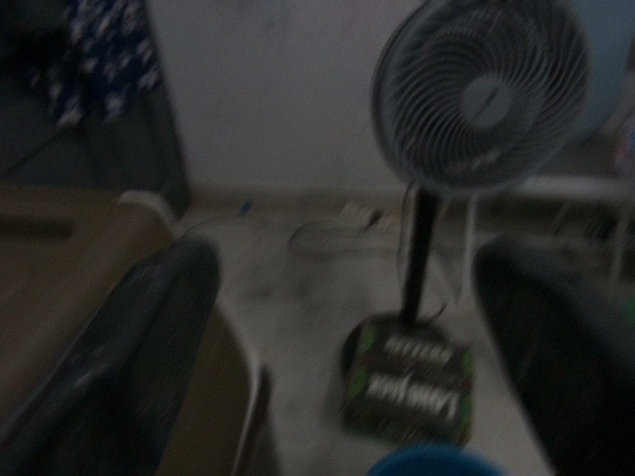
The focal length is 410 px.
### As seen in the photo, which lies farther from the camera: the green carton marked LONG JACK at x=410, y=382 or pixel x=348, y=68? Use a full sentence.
When the green carton marked LONG JACK at x=410, y=382 and pixel x=348, y=68 are compared by camera distance, the farther is pixel x=348, y=68.

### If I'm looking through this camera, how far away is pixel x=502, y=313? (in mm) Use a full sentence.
From where the picture was taken, pixel x=502, y=313 is about 87 millimetres away.

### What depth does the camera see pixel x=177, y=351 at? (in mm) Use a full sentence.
From the look of it, pixel x=177, y=351 is 74 millimetres from the camera.

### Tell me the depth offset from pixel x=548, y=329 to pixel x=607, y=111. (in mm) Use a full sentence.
Measured from the camera, pixel x=607, y=111 sits behind pixel x=548, y=329 by 935 millimetres.

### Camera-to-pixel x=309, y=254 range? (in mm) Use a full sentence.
Looking through the camera, pixel x=309, y=254 is about 1231 millimetres away.

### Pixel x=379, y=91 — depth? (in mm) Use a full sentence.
From the viewpoint of this photo, pixel x=379, y=91 is 478 millimetres away.

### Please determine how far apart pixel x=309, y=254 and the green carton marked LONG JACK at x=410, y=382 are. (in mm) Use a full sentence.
A straight line from pixel x=309, y=254 to the green carton marked LONG JACK at x=410, y=382 would be 561 millimetres long.

